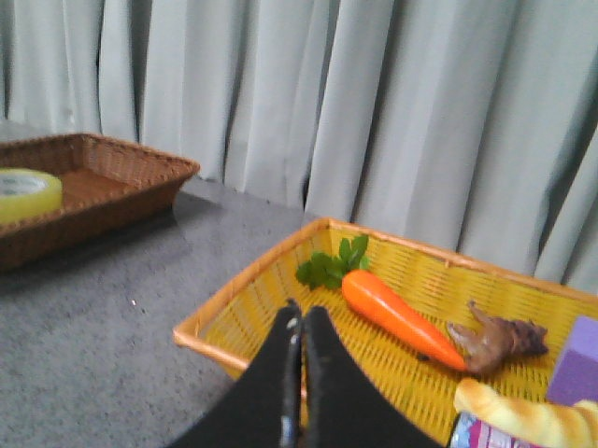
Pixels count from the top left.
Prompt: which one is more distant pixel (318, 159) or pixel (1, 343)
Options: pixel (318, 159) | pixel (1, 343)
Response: pixel (318, 159)

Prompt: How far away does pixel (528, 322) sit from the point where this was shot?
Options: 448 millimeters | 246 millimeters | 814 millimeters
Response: 448 millimeters

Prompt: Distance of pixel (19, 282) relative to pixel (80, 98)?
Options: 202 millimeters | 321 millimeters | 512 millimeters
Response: 512 millimeters

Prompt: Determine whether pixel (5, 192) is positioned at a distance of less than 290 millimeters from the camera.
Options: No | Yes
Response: No

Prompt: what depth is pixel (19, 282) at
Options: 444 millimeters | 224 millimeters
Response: 444 millimeters

